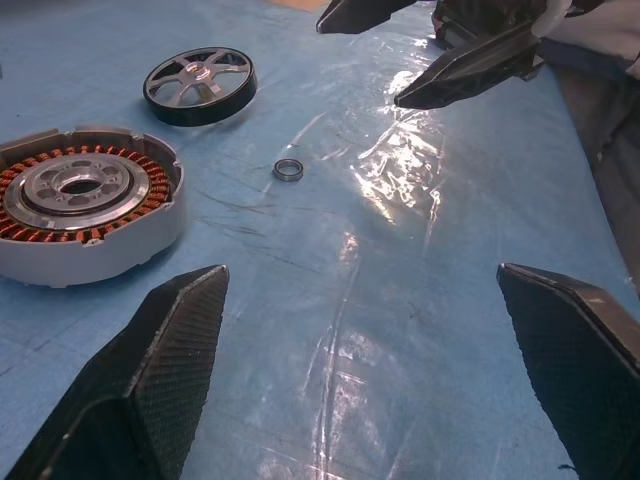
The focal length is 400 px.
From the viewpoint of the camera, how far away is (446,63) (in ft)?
0.598

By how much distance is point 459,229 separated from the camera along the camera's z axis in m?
0.264

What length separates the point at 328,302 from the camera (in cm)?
20.7

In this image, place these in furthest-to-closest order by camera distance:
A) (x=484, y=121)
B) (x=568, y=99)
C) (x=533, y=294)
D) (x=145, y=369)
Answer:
(x=568, y=99), (x=484, y=121), (x=533, y=294), (x=145, y=369)

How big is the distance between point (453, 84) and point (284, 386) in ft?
0.519

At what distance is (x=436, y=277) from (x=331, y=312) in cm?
6.9

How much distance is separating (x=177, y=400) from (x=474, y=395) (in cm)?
15.1

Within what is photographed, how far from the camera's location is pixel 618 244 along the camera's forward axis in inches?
11.34

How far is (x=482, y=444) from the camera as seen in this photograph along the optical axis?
0.164 metres

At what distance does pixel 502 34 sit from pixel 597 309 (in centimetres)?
16.8

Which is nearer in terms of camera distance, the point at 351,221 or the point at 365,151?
the point at 351,221

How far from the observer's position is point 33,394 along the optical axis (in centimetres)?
15.7

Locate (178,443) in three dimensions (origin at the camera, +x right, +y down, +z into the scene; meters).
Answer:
(-0.025, 0.036, 0.071)

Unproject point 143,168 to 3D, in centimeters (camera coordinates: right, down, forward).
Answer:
(-9.4, -4.1, 21.3)

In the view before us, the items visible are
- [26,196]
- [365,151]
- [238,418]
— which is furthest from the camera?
[365,151]

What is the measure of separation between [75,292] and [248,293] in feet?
0.275

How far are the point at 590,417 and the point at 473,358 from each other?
0.132 meters

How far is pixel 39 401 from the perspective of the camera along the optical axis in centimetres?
15.6

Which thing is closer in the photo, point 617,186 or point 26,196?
point 26,196

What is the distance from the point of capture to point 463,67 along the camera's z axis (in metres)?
0.183

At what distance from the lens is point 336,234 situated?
0.801ft

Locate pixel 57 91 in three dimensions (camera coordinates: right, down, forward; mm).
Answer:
(-218, -129, 328)

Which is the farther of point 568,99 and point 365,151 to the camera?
point 568,99
